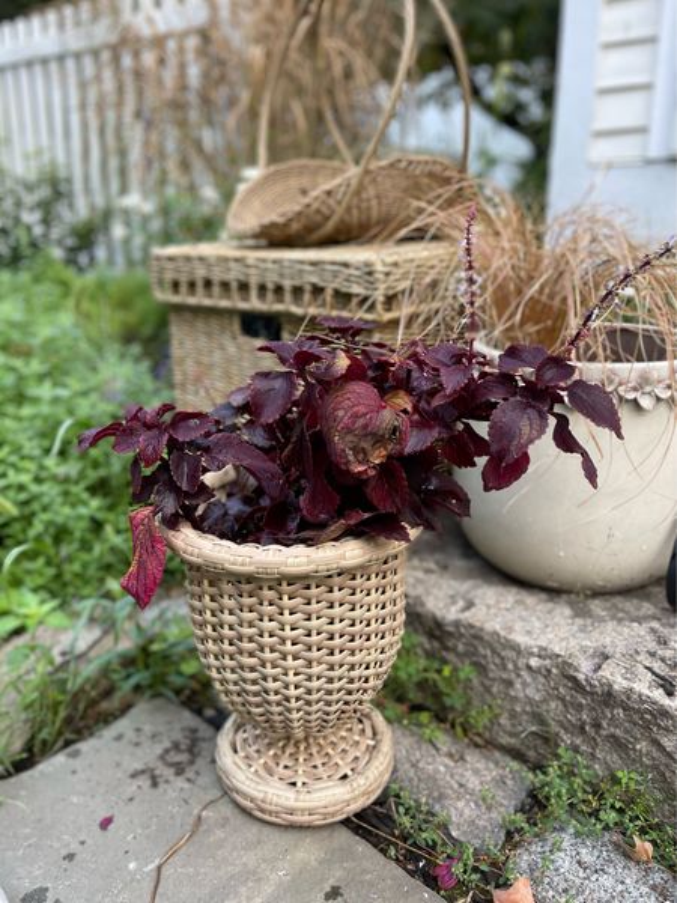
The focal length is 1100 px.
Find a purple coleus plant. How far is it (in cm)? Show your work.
Location: (346, 441)
Edge pixels: (134, 491), (599, 387)
Size in the image = sqrt((599 - 134)^2 + (491 - 387)^2) = 476 px
True size: about 44.6 cm
Depth = focal length * true size / size in the image = 1100 * 44.6 / 476 = 103.1 cm
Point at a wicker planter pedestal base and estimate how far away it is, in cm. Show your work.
Location: (306, 769)
Edge pixels: (218, 774), (391, 763)
Size in the image = sqrt((391 - 218)^2 + (774 - 763)^2) = 173 px
True size: about 18.3 cm
Depth = focal length * true size / size in the image = 1100 * 18.3 / 173 = 116.4 cm
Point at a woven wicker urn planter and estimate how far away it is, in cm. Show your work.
Location: (298, 667)
Edge pixels: (280, 547), (319, 823)
Size in the image = sqrt((319 - 280)^2 + (823 - 547)^2) = 279 px
True size: about 27.4 cm
Depth = focal length * true size / size in the image = 1100 * 27.4 / 279 = 108.0 cm
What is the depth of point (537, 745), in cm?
123.1
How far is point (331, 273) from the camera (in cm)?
141.9
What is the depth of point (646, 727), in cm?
113.3
